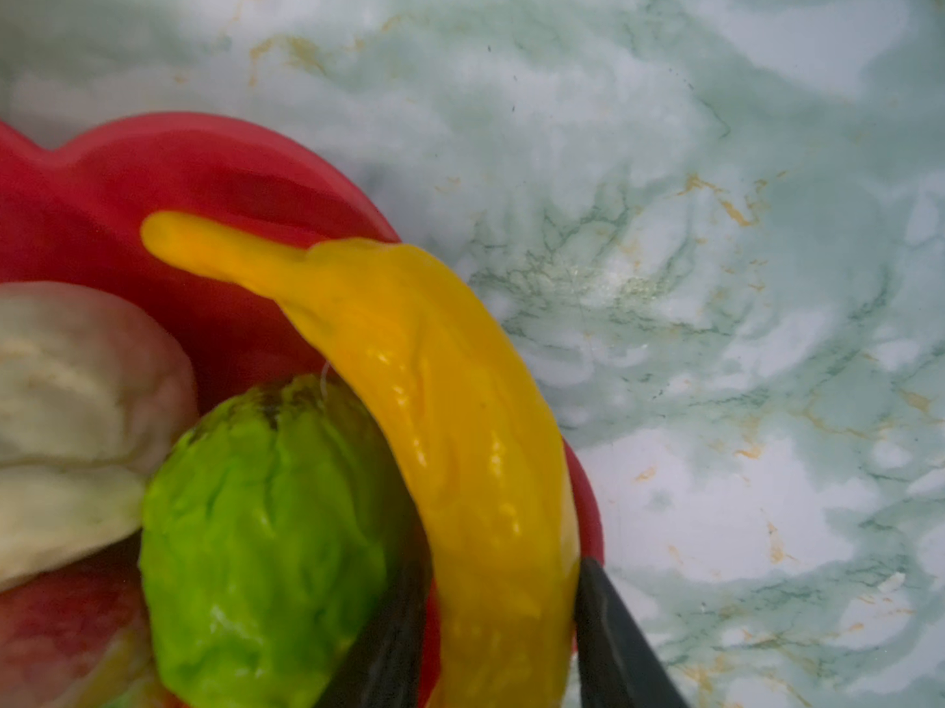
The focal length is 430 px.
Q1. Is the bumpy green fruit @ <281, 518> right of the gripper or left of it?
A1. left

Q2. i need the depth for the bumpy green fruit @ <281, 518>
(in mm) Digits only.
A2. 83

